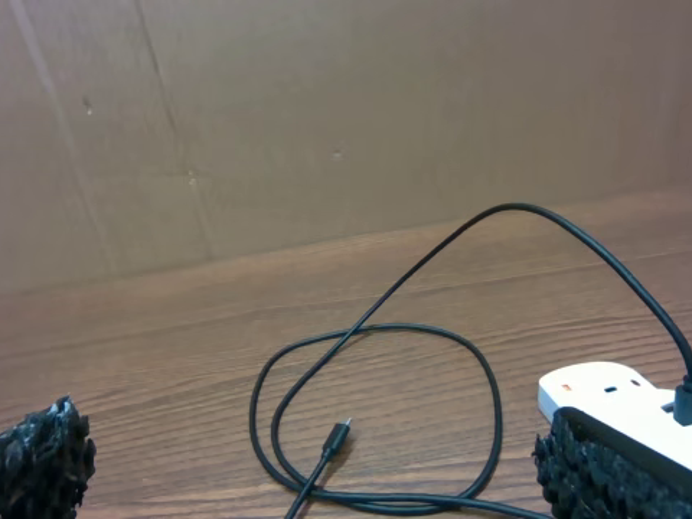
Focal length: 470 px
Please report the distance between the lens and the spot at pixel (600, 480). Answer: 80 millimetres from the camera.
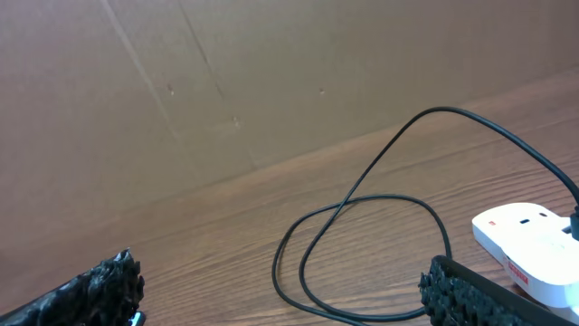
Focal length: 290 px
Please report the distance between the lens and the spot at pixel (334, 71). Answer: 573 millimetres from the camera.
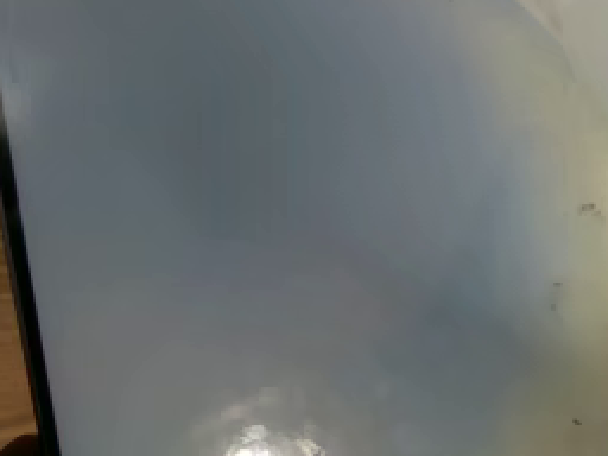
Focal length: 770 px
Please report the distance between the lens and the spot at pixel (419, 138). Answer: 71 millimetres from the camera.
